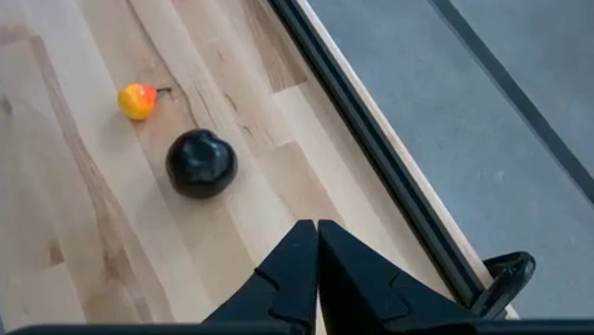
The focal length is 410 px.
Taking depth into account, the surface at (485, 151) and the surface at (68, 314) are 1.458 meters apart.
Straight-line distance, the surface at (545, 127) to the surface at (374, 190): 1.477 meters.
The distance between the lens and the surface at (374, 190) is 0.381 meters.
Along the camera's viewing axis, the surface at (545, 127) is 1.563 meters out.
The distance between the camera and the surface at (218, 143) comes out to 0.327 meters.
In this image, the depth of the surface at (188, 314) is roughly 0.314 meters.
The camera sees the surface at (485, 151) at a depth of 1.476 meters.
The z-distance from the camera to the surface at (68, 314) is 0.300 meters.
